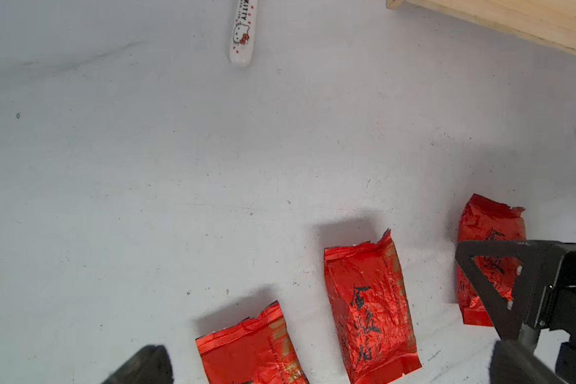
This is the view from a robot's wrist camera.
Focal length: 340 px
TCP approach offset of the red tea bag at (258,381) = 70 millimeters
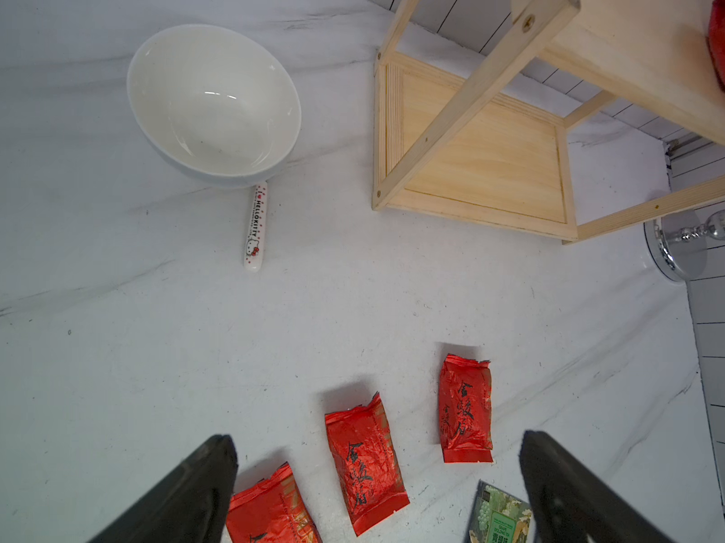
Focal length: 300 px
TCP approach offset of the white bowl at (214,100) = 249 millimeters
